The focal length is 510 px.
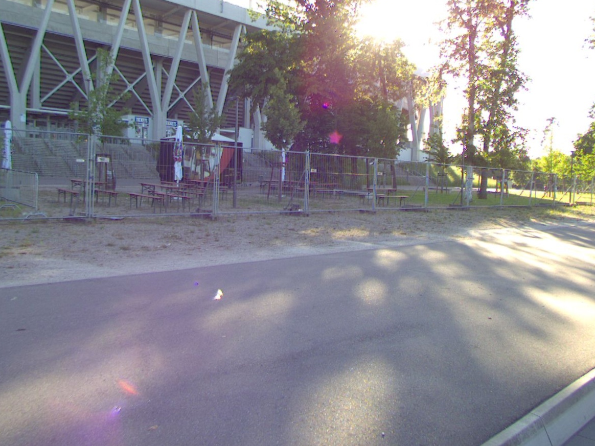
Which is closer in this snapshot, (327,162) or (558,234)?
(558,234)

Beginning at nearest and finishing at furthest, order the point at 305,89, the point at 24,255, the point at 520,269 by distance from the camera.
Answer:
the point at 24,255 < the point at 520,269 < the point at 305,89

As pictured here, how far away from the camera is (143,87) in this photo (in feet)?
230

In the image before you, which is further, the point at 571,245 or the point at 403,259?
the point at 571,245

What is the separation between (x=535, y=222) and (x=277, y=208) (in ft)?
28.9

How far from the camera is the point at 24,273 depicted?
6.03 meters

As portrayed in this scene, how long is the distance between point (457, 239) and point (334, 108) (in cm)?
2278

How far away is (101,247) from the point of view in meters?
8.16

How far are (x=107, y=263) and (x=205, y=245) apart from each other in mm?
2250

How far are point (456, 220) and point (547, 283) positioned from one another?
9.59 meters

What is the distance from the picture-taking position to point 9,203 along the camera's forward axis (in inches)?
507

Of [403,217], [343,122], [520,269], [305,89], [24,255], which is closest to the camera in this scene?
[24,255]

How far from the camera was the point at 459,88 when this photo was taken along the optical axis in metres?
32.2

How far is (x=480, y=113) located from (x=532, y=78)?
18.1 ft

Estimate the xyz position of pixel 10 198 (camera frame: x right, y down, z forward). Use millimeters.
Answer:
(-7420, -584, 12595)

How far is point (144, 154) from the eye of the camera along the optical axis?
52013mm

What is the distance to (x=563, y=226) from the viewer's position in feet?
55.9

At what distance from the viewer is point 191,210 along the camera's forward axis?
15.6 meters

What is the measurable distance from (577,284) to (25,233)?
9047 mm

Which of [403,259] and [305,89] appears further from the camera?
[305,89]

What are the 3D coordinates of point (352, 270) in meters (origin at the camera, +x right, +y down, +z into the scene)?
(0.79, 0.66, 7.53)

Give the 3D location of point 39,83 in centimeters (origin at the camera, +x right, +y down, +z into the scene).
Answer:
(-3400, -1769, 6352)

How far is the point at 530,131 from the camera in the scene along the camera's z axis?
30.9m
